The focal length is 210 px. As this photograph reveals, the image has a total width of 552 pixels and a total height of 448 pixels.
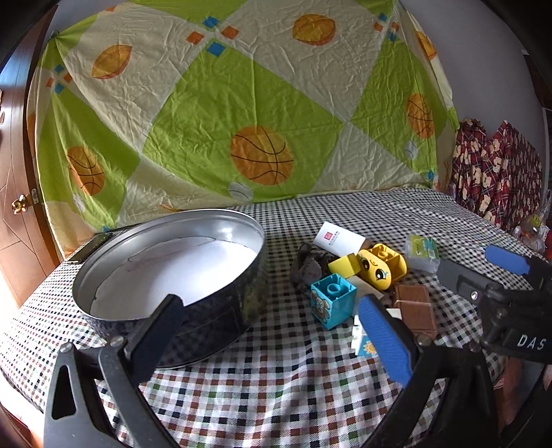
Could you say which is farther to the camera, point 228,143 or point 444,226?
point 228,143

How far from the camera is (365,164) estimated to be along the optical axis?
539 millimetres

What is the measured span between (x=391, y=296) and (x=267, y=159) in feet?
1.364

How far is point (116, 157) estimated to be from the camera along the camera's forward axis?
16.87 inches

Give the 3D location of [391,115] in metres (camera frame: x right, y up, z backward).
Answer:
(0.362, 0.359, -0.478)

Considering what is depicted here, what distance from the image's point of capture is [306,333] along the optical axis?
0.609 feet

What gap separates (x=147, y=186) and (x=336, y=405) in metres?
0.593

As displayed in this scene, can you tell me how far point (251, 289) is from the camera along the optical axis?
0.621ft

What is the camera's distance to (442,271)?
0.105 meters

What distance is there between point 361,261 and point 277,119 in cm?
39.2

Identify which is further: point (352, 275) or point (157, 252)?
point (157, 252)

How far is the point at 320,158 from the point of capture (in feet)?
1.702

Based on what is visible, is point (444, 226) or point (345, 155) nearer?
point (444, 226)

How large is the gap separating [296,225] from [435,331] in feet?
1.053

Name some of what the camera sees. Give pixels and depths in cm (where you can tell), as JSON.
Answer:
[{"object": "basketball-print sheet", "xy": [259, 120], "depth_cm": 45.2}, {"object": "round metal tin", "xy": [257, 241]}, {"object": "wooden door", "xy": [14, 206]}]

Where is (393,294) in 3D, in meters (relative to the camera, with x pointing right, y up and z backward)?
(0.145, -0.069, -0.210)

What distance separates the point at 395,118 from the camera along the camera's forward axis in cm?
48.3

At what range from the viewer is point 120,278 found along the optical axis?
0.275 metres
